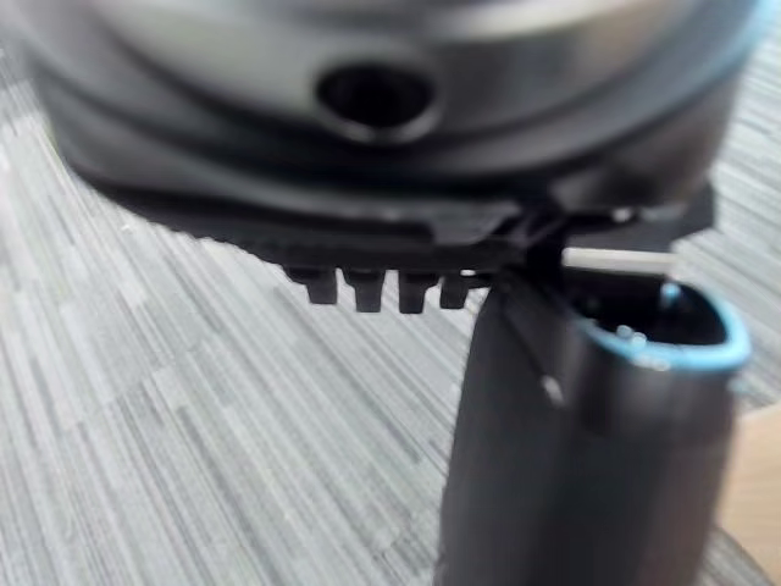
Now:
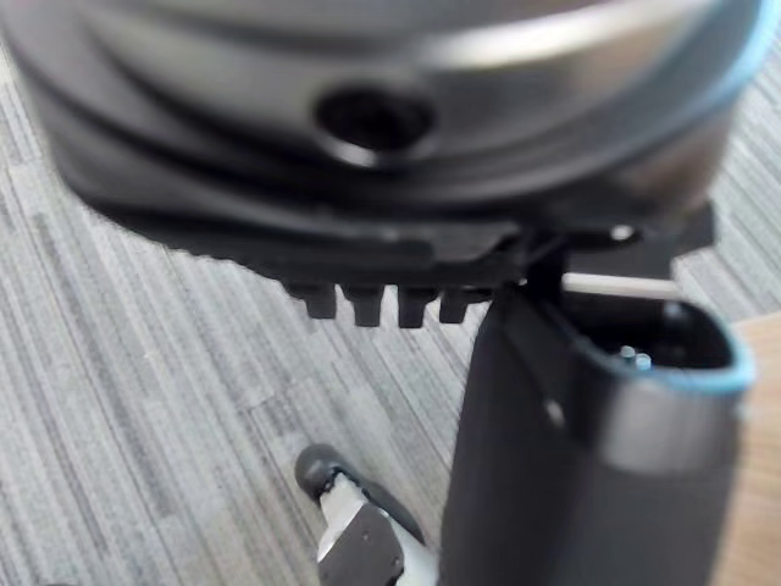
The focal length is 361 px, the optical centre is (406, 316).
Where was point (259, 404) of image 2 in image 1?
[390, 544]
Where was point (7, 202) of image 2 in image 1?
[158, 404]
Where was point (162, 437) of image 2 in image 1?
out of view
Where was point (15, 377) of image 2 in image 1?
[183, 560]
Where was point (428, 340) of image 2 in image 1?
hidden
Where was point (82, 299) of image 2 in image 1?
[228, 475]
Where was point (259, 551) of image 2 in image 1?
out of view
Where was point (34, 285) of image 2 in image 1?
[189, 470]
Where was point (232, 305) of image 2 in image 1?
[347, 452]
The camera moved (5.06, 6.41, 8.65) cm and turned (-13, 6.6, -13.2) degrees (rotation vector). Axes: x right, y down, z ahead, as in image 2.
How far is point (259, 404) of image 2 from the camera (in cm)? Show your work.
In image 1: (390, 544)
Lens distortion: small
Without the rotation = (390, 544) rotated by (13, -6.6, 13.2) degrees = (313, 433)
Shift in x = 313 - 259 = 54 px
Pixels from centre = 313 - 406 = -93 px
Depth = (focal length · move right - pixels from centre · move ahead) / shift = (361 · 5.06 - (-93) · 8.65) / 54 = (1826.66 - (-804.45)) / 54 = 2631.11 / 54 = 48.7 cm
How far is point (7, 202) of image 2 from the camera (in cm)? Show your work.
In image 1: (158, 404)
Lens distortion: too large to triangulate
Depth ≈ 48.0 cm
